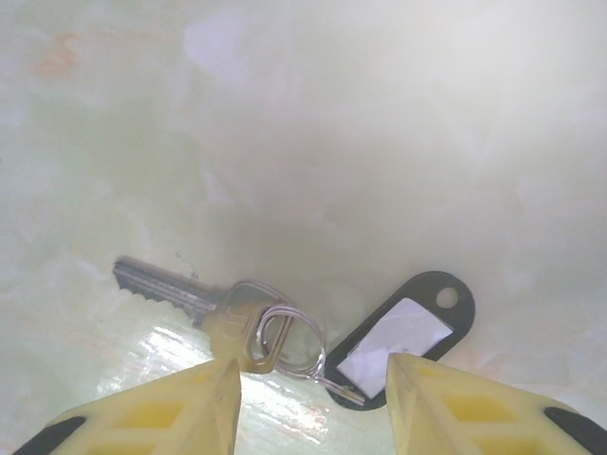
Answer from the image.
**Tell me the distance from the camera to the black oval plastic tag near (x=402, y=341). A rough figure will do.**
approx. 101 millimetres

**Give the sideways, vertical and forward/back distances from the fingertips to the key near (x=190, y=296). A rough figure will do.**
left: 34 millimetres, up: 11 millimetres and forward: 17 millimetres

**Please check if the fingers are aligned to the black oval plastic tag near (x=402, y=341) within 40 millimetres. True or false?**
true

